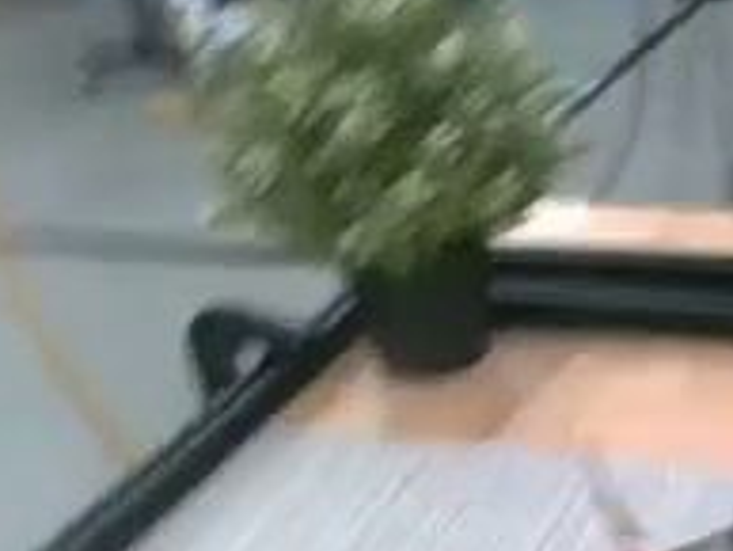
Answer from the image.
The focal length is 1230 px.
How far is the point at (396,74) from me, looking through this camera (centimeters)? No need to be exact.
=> 59 cm
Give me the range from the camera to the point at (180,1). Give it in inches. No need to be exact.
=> 184 in
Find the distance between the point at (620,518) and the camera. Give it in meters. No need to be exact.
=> 0.53 m
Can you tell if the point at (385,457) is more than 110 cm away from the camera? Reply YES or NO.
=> NO
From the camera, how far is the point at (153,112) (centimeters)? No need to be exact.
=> 452 cm
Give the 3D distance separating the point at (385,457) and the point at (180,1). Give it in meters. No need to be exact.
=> 4.23 m
